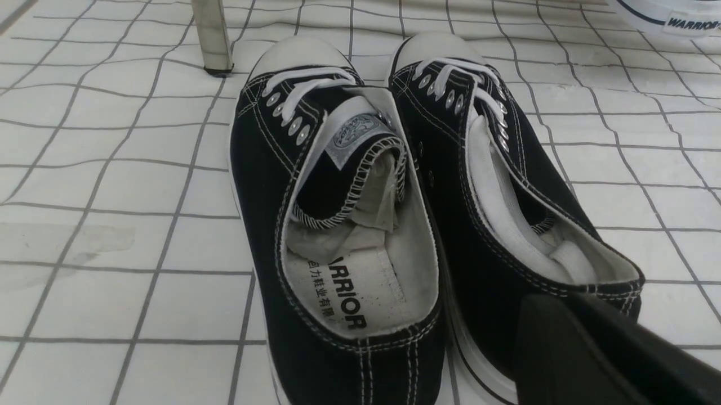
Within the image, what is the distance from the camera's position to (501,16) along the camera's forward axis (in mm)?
540

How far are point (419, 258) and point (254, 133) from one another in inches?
4.47

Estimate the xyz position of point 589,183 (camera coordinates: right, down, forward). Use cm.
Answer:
(15.5, -1.8, 35.1)

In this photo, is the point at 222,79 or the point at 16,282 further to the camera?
the point at 222,79

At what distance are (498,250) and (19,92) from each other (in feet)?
1.275

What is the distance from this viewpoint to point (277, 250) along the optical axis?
204 millimetres

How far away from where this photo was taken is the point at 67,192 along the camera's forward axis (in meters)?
0.318

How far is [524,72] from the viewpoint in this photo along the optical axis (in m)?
0.459

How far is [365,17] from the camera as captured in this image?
516 mm

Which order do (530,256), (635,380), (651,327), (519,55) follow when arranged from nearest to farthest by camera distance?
(635,380)
(530,256)
(651,327)
(519,55)

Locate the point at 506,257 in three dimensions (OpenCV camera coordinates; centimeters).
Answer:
(5.6, 1.9, 19.9)

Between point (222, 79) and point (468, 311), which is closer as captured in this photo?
point (468, 311)

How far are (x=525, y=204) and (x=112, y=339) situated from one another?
0.682ft

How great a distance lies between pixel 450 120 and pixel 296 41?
0.140 metres

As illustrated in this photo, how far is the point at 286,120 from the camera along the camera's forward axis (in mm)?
253

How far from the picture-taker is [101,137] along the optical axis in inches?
14.16

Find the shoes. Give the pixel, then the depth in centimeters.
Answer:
[338, 224], 23.7 centimeters

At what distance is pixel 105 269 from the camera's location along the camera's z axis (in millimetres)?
278
